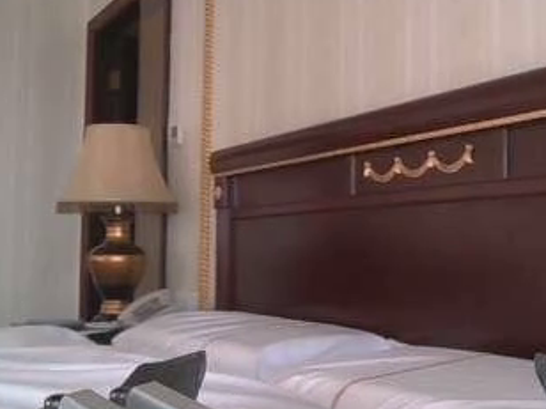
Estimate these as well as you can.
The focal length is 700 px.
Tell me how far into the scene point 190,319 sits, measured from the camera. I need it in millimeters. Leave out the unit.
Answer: 1871
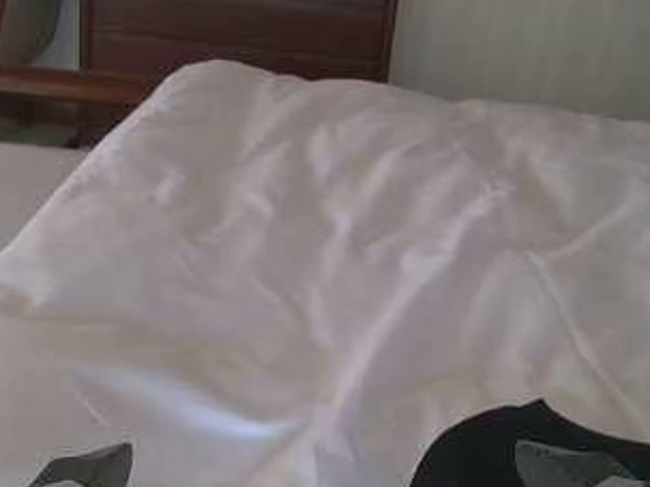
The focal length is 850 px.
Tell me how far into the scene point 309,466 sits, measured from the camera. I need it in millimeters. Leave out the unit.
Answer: 464
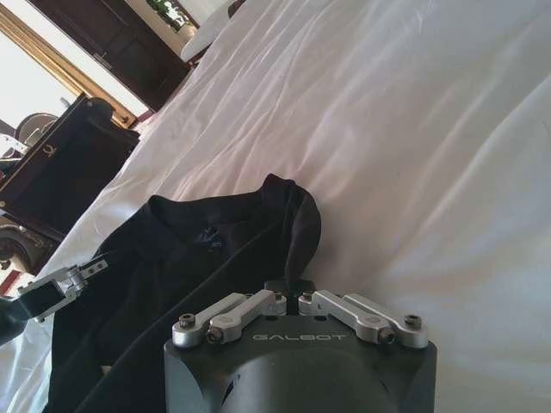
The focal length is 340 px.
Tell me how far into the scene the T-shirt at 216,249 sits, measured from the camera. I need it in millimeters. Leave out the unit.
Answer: 318
